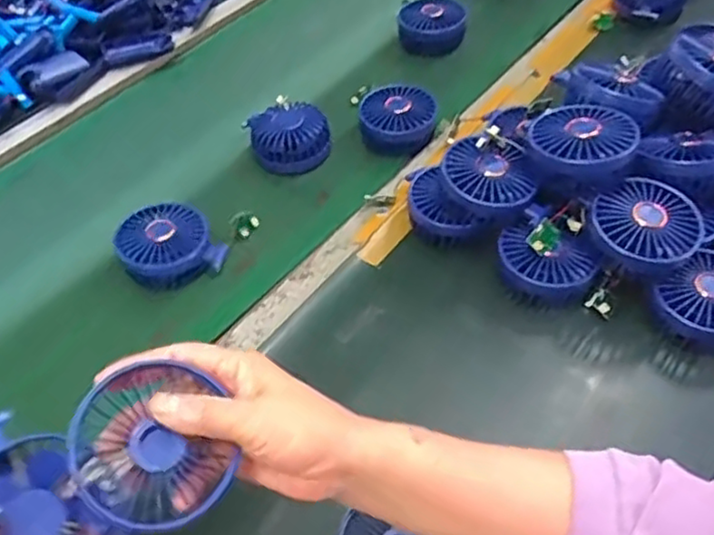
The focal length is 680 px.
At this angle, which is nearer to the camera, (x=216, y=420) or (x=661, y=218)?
(x=216, y=420)

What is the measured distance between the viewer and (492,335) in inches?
24.19

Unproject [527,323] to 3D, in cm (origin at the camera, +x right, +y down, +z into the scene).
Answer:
(15.4, 5.0, 61.6)

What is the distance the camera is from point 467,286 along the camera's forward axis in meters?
0.633

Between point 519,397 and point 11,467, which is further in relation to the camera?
point 519,397

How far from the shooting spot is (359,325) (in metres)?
0.608

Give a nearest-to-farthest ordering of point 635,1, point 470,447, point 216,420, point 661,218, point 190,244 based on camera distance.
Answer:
point 216,420 → point 470,447 → point 661,218 → point 190,244 → point 635,1

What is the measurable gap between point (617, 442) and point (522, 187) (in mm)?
226

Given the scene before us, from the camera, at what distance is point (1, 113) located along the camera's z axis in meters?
0.798

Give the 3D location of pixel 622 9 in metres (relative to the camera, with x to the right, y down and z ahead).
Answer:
(0.333, -0.324, 0.861)

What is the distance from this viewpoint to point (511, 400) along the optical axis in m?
0.582

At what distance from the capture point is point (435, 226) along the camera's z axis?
24.66 inches

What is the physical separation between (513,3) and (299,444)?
850 mm

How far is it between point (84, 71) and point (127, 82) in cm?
5.5

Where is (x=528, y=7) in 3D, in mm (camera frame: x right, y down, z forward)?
(255, -387, 1019)

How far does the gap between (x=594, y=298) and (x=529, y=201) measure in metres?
0.102

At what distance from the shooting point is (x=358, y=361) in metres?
0.596

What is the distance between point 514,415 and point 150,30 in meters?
0.690

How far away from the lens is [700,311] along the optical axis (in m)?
0.557

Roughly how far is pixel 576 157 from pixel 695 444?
239 mm

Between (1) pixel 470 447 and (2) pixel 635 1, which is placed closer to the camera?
(1) pixel 470 447

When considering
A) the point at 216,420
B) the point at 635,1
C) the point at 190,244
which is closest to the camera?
the point at 216,420

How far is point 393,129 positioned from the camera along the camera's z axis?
72.9cm
